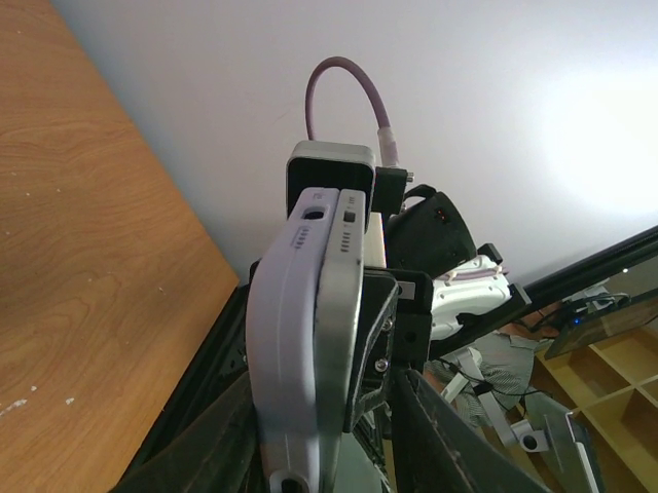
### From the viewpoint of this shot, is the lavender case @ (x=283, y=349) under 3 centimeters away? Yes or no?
No

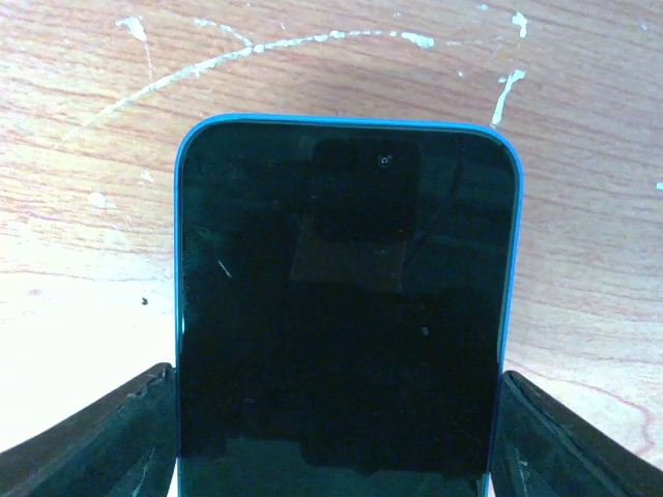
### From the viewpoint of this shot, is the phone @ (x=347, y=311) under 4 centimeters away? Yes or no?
No

